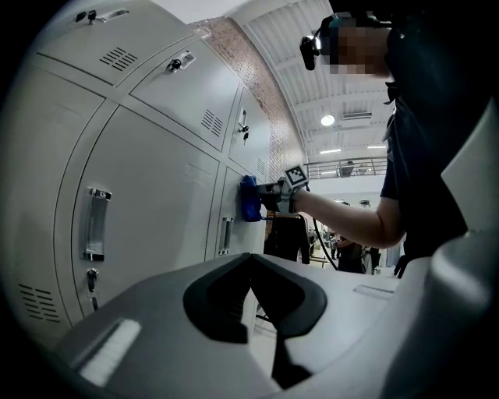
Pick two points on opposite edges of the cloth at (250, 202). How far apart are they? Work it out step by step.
Real size ≈ 15.2 cm
Opposite edges: (249, 175), (251, 221)
Size in the image = √((251 − 249)² + (221 − 175)²) = 46 px
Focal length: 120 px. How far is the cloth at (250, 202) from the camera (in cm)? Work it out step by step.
Depth = focal length × real size ÷ size in the image = 120 × 15.2 ÷ 46 = 39.7 cm
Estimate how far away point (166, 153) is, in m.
0.19
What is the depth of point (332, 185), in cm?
421.2
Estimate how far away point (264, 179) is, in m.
0.52
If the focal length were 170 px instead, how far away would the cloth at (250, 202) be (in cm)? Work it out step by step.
Depth = focal length × real size ÷ size in the image = 170 × 15.2 ÷ 46 = 56.2 cm
